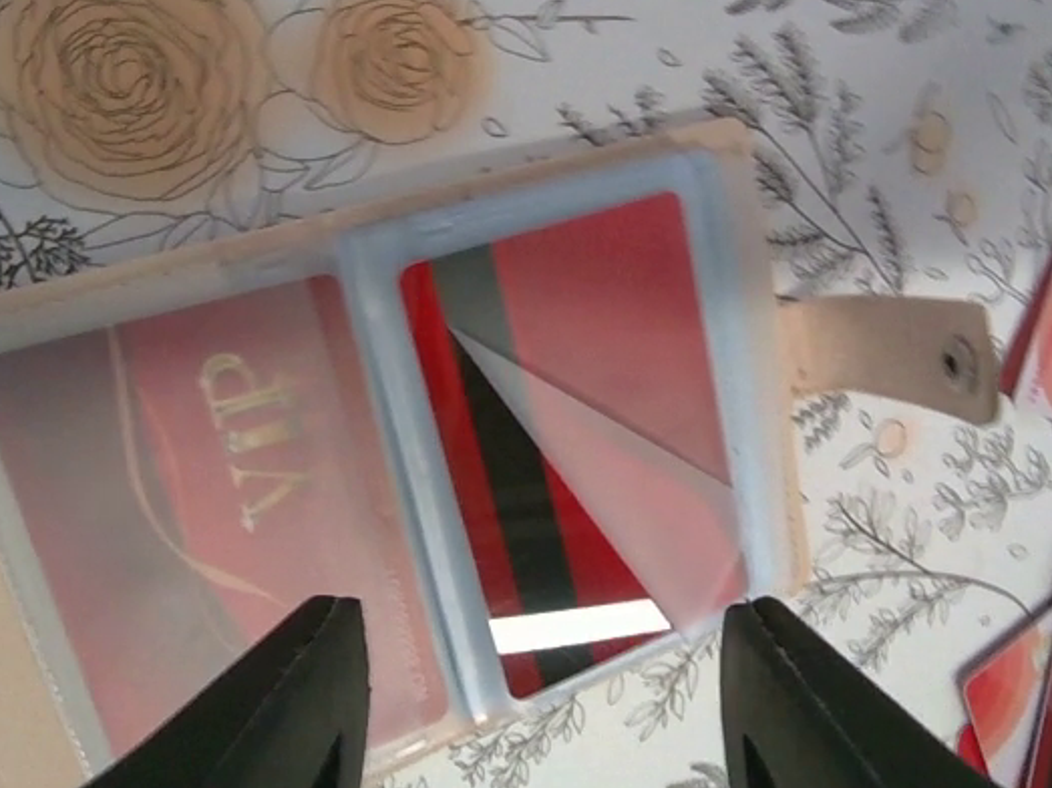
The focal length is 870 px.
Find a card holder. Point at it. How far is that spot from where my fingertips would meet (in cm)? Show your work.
Where the fingertips would meet: at (549, 643), depth ≈ 9.5 cm
Card holder: at (141, 447), depth ≈ 13.9 cm
Forward = object depth − fingertip depth = 13.9 − 9.5 = 4.4 cm
Right of the fingertips ≈ -6.5 cm
Down from the fingertips ≈ -1.5 cm
Distance = √(forward² + right² + down²) = √(4.4² + (-6.5)² + (-1.5)²) = 8.0 cm
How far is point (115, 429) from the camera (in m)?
0.137
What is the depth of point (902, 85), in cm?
18.6
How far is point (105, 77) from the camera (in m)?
0.131
